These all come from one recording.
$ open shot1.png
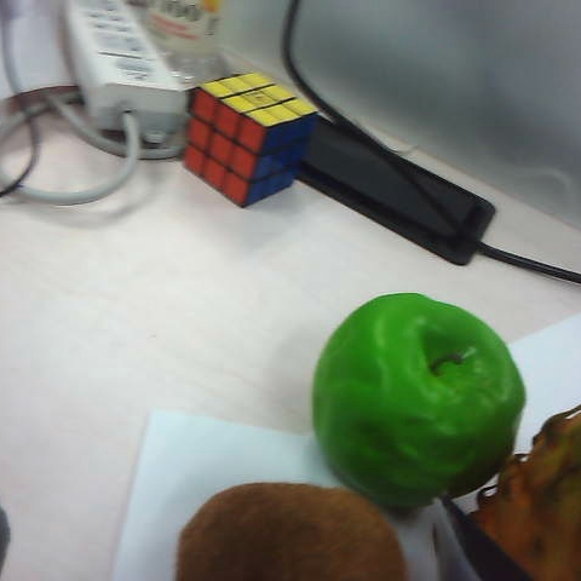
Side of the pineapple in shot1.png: right.
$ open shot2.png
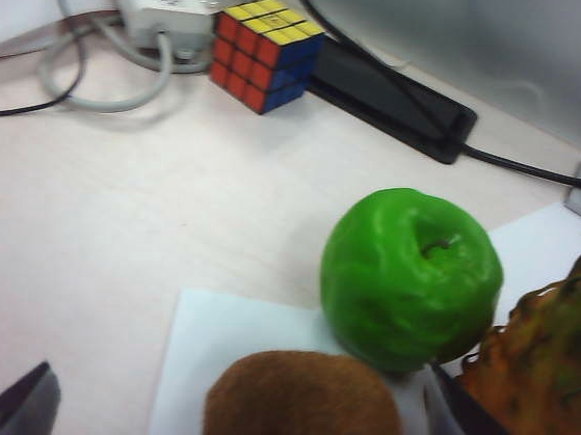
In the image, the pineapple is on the right.
